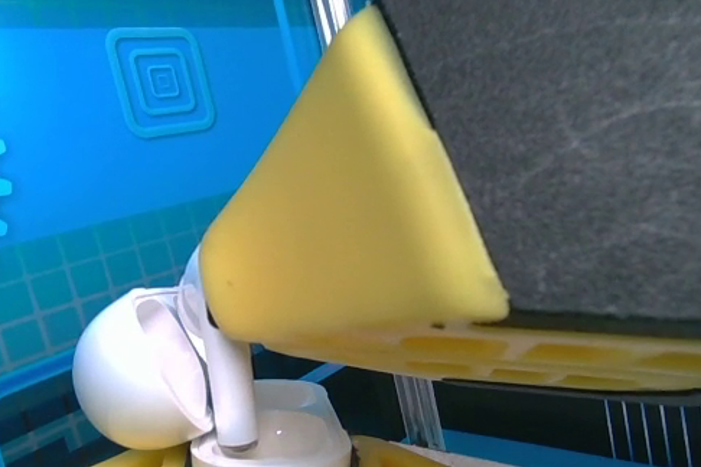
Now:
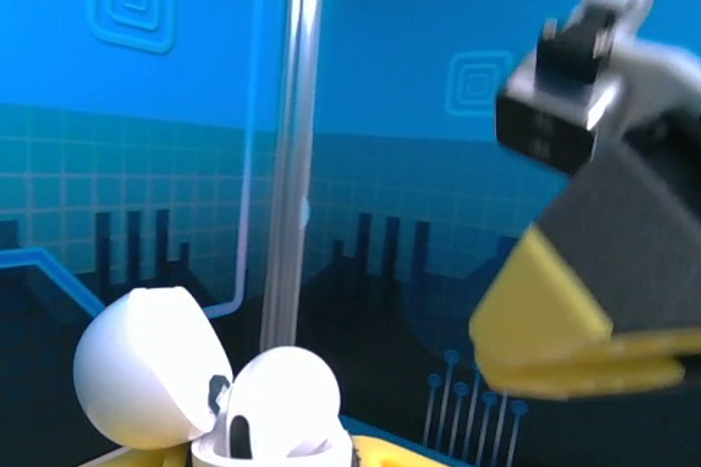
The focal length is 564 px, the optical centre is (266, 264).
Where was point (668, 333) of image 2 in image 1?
moved
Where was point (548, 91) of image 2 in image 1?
moved
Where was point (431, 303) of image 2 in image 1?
hidden
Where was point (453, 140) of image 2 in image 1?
hidden
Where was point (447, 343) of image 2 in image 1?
hidden
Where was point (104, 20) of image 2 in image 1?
[143, 119]
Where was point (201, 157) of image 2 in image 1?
hidden
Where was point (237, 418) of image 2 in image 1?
moved
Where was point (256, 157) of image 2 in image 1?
hidden
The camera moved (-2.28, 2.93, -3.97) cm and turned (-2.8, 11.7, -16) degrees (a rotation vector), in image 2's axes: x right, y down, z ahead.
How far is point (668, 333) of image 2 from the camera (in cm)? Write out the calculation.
Same point in image 1: it moved, so can't triangulate
Estimated depth ≈ 13.3 cm
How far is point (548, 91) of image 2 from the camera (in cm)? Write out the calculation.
Same point in image 1: it moved, so can't triangulate
Estimated depth ≈ 20.3 cm
